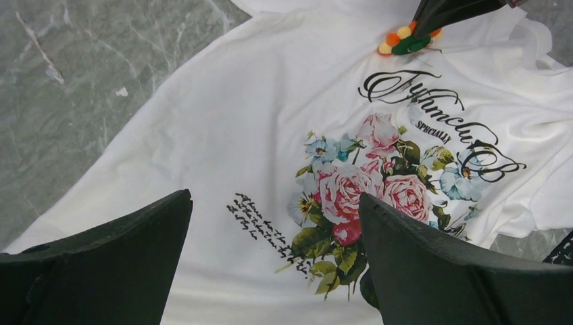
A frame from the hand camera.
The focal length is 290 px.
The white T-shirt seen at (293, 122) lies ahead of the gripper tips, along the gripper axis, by 0.16 m.
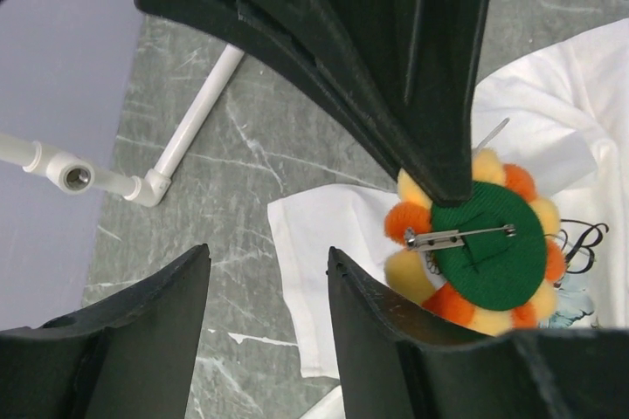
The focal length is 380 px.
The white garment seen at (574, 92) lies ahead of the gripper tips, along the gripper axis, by 0.20 m.
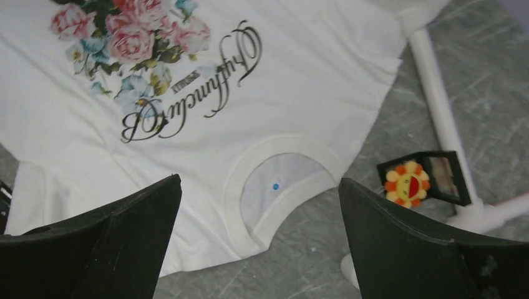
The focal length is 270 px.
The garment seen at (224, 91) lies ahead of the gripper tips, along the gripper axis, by 0.21 m.
